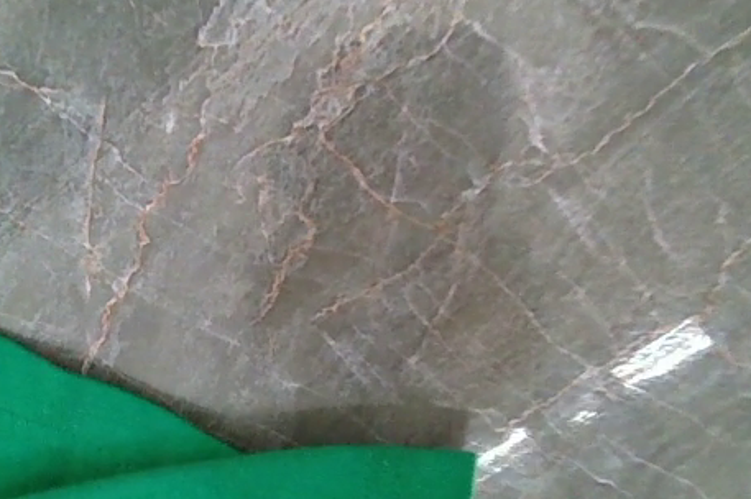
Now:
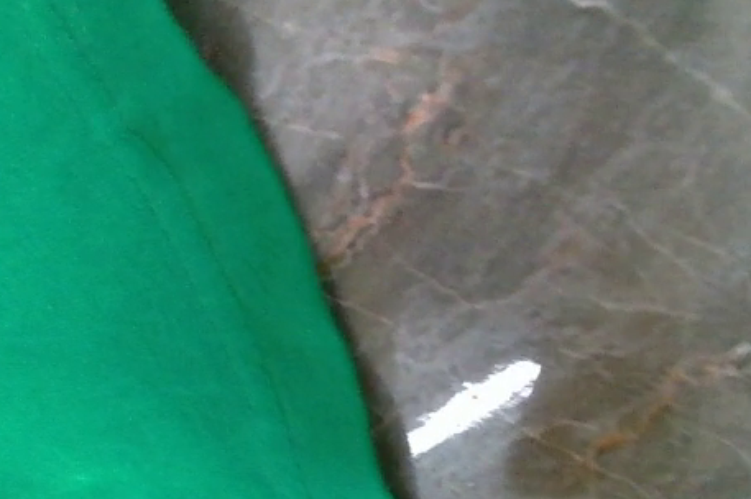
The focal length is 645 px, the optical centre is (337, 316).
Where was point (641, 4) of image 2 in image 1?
[630, 486]
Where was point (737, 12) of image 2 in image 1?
[676, 496]
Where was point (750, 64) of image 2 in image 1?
out of view
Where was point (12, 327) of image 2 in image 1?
out of view
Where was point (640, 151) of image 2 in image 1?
out of view
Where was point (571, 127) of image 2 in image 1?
out of view
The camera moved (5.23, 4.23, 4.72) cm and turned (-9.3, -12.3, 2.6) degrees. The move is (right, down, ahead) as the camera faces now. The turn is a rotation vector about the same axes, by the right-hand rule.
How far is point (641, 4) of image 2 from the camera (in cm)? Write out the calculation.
Match in image 1: (630, 486)
Lens distortion: small
With the camera's turn undone = (630, 486) rotated by (9.3, 12.3, -2.6) degrees = (812, 374)
Shift in y = 374 - 4 = 370 px
Pixels from centre = 374 - 316 = 58 px
Depth = (focal length * move down - pixels from centre * move ahead) / shift = (645 * 4.23 - 58 * 4.72) / 370 = (2728.35 - 273.76) / 370 = 2454.59 / 370 = 6.6 cm
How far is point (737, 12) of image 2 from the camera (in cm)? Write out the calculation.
Match in image 1: (676, 496)
Lens distortion: small
With the camera's turn undone = (676, 496) rotated by (9.3, 12.3, -2.6) degrees = (870, 385)
Shift in y = 385 - 12 = 373 px
Pixels from centre = 385 - 316 = 69 px
Depth = (focal length * move down - pixels from centre * move ahead) / shift = (645 * 4.23 - 69 * 4.72) / 373 = (2728.35 - 325.68) / 373 = 2402.67 / 373 = 6.4 cm
